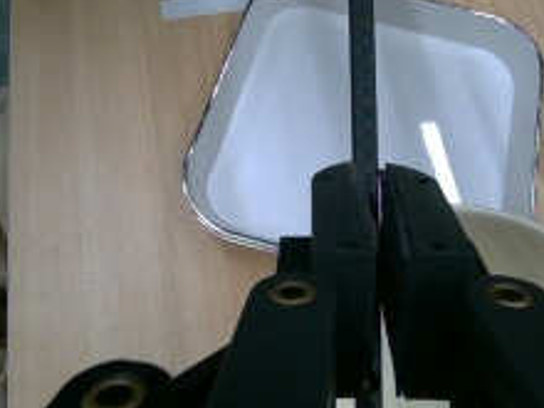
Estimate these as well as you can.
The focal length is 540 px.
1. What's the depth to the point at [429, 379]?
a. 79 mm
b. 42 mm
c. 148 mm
a
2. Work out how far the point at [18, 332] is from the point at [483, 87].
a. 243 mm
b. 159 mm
a
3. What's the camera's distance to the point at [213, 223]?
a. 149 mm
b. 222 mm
b
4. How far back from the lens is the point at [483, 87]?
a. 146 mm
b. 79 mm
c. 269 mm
c
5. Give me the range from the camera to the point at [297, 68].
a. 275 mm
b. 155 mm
a
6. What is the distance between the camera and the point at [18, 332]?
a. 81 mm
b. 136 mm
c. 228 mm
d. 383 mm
c
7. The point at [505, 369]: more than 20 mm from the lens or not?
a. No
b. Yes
b
